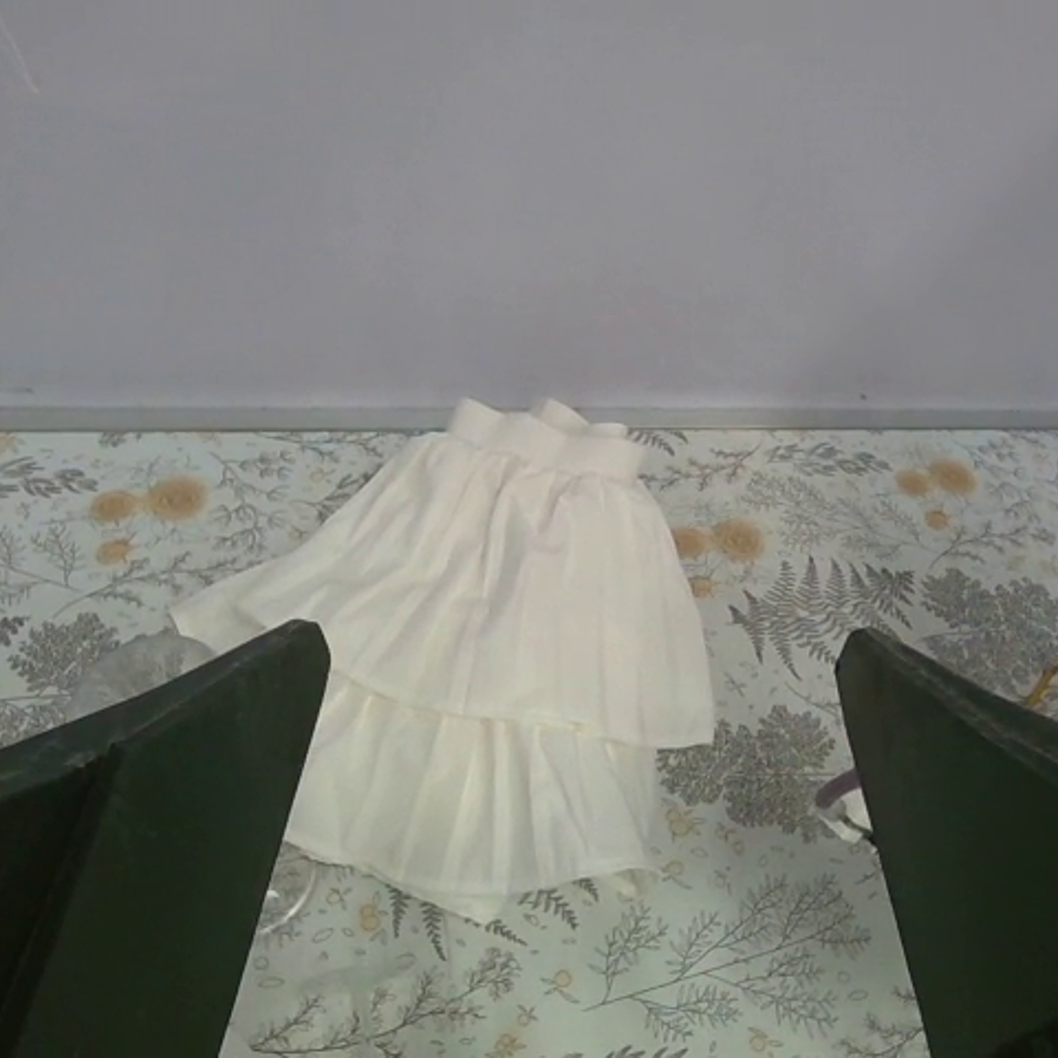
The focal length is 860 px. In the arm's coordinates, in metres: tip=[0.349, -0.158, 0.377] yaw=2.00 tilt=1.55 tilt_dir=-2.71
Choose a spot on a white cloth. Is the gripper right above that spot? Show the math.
White cloth: at (503, 640)
Going straight down, the gripper lands at: (456, 1019)
Offset right in the image ≈ 0.006 m
Offset up in the image ≈ 0.190 m
Image right, in the arm's axes = (cos(yaw), sin(yaw)) = (cos(2.00), sin(2.00)) = (-0.416, 0.909)
Image up, in the arm's axes = (-sin(yaw), cos(yaw)) = (-0.909, -0.416)
Move = offset right * image right + offset up * image up = 0.006 * (-0.416, 0.909) + 0.190 * (-0.909, -0.416) = (-0.175, -0.074) m
Goal = tip + move = (0.349, -0.158) + (-0.175, -0.074) = (0.174, -0.232) m
Distance to move = sqrt((-0.175)^2 + (-0.074)^2) = 0.190 m
Lined up (within 0.02 m)? 0.190 >= 0.02, so no
